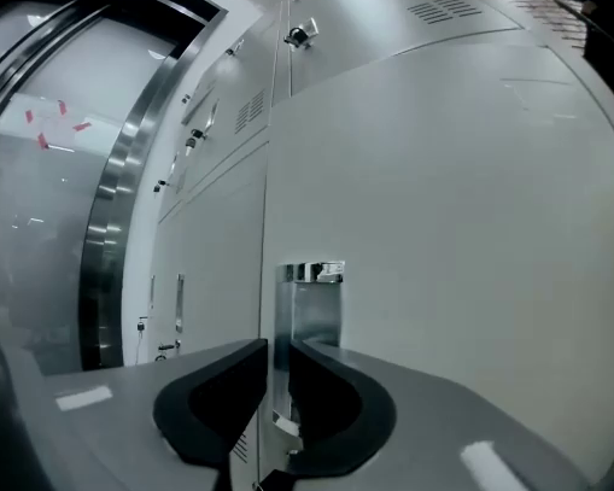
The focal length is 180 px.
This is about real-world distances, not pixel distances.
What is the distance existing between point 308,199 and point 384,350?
0.112 m

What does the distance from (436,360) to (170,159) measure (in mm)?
874

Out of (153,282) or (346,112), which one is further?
(153,282)

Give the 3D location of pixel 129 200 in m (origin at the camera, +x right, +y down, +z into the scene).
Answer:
(-0.602, -0.167, 0.449)

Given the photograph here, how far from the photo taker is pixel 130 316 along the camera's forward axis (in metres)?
0.403

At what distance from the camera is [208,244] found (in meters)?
0.225

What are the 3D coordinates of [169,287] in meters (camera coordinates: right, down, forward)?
(-0.286, 0.087, 0.310)

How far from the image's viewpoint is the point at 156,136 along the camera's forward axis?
1.746ft

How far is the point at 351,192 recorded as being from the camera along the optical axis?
11.9 centimetres

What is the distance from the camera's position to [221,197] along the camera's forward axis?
0.229 meters

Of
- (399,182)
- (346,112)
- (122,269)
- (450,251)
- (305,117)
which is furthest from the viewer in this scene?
(122,269)

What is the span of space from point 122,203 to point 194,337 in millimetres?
586

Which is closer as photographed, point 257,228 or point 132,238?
point 257,228

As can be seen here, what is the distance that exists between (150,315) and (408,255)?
2.120 feet

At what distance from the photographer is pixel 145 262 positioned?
18.62 inches

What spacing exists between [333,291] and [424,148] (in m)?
0.105

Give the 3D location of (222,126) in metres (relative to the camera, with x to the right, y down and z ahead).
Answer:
(-0.155, -0.233, 0.294)

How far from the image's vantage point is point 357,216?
0.370ft

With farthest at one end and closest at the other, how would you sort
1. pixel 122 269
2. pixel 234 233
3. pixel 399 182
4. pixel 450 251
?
pixel 122 269, pixel 234 233, pixel 399 182, pixel 450 251

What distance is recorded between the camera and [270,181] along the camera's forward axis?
0.169 metres

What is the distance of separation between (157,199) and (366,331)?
753mm

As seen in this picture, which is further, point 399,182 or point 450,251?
point 399,182

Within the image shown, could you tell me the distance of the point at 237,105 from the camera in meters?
0.276
